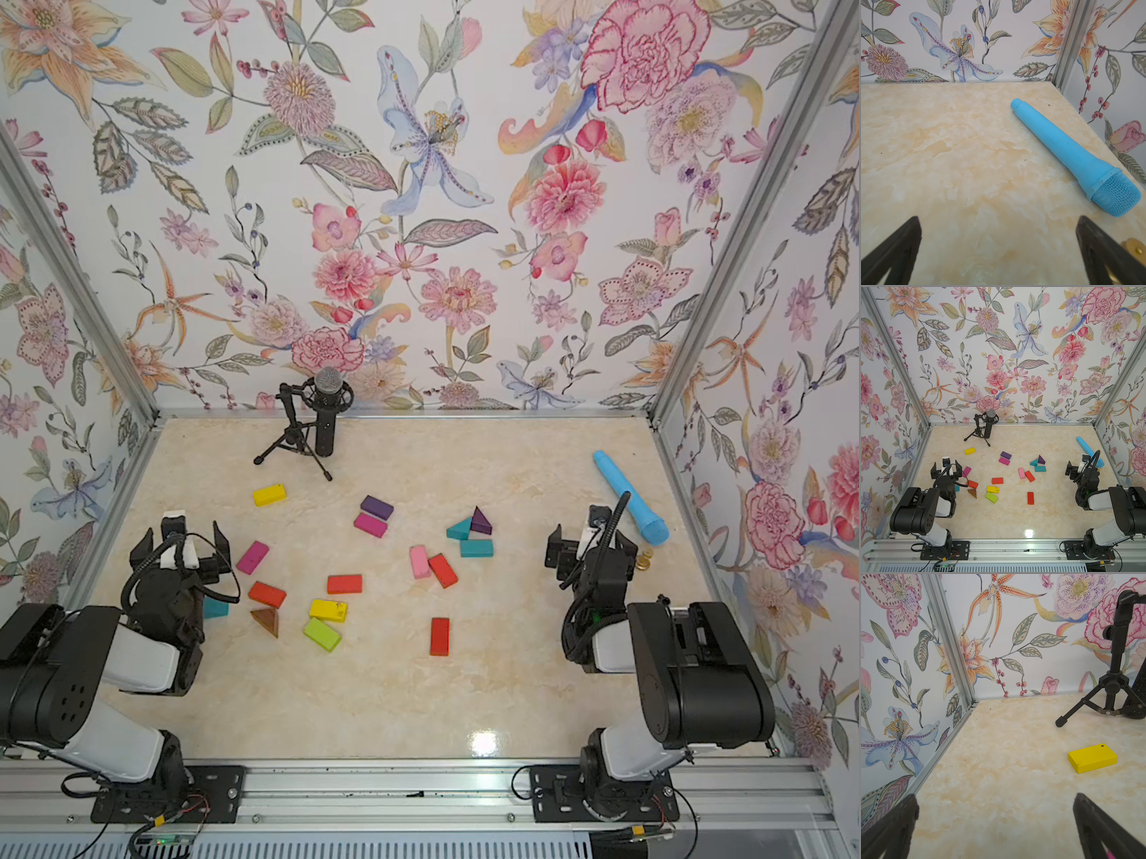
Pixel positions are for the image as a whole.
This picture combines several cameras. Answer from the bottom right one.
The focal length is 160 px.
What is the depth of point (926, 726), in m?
0.422
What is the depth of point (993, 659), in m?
0.506
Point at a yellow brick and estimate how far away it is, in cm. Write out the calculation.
Position in the image: (1093, 757)
Edges: (1070, 763), (1114, 752)
Apparent span = sqrt((1114 - 1070)**2 + (763 - 752)**2) = 45 px
Real span ~ 6.6 cm
Distance from the camera = focal length * real span / apparent span = 160 * 6.6 / 45 = 23.5 cm
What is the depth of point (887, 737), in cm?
32.7
